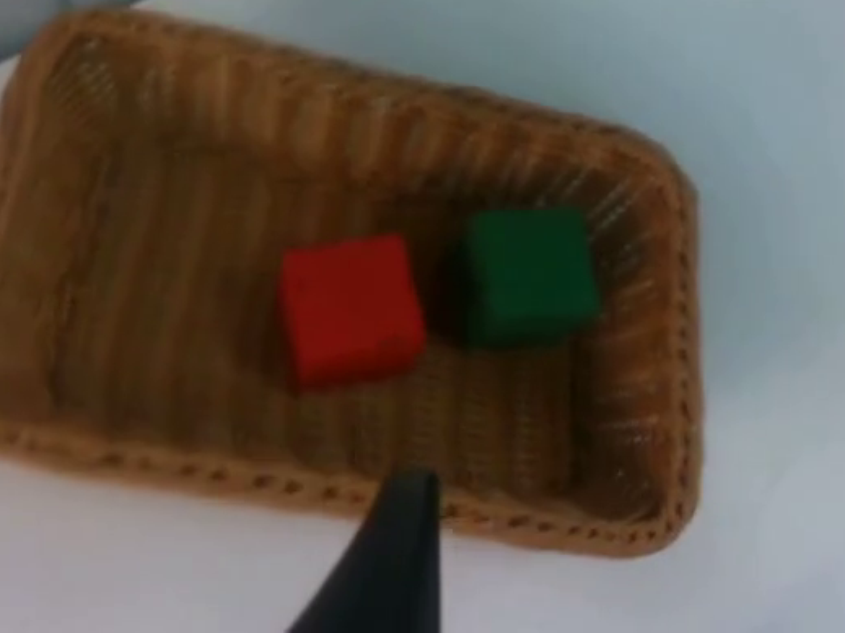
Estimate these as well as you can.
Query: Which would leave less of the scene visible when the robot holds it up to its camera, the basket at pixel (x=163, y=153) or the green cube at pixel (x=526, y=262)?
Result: the basket
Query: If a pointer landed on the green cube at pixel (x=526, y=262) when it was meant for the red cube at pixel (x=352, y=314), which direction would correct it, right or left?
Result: left
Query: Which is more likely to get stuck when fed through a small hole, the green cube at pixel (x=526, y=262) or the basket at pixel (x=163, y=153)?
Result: the basket
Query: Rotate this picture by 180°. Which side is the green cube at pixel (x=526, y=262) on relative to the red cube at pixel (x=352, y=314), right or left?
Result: left
